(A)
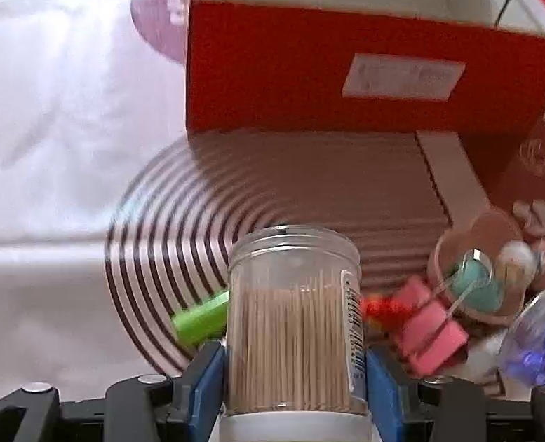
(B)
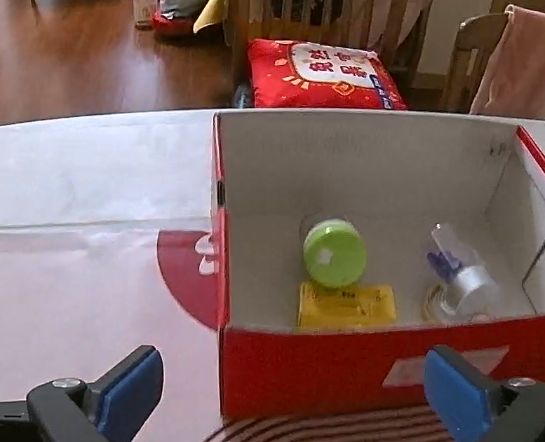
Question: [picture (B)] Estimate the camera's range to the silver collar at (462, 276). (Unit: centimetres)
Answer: 38.6 cm

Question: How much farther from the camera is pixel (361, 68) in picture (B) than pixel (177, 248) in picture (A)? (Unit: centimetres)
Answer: 89.1 cm

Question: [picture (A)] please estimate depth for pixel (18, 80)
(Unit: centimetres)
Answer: 37.2 cm

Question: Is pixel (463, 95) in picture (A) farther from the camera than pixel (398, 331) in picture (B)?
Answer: yes

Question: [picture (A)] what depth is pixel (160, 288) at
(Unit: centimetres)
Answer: 28.6 cm

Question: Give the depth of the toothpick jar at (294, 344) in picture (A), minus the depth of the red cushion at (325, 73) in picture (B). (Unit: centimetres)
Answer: -100.4 cm

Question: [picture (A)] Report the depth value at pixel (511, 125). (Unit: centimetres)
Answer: 39.8 cm

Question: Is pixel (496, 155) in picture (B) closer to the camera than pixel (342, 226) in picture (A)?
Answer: no

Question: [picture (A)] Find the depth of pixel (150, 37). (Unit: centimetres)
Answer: 41.9 cm

